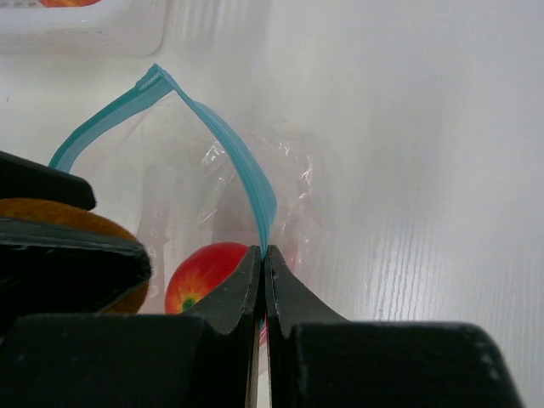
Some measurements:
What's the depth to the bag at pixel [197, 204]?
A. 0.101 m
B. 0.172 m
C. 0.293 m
C.
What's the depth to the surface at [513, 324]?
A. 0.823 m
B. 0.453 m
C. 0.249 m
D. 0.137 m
C.
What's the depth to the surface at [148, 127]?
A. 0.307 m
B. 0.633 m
A.
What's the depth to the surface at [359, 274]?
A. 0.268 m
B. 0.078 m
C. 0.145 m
A.
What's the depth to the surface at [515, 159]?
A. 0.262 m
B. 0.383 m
A.
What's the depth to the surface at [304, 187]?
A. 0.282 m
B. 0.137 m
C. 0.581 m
A.
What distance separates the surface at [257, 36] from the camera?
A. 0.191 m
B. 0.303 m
B.
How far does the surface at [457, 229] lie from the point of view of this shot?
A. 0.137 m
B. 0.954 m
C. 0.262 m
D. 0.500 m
C.
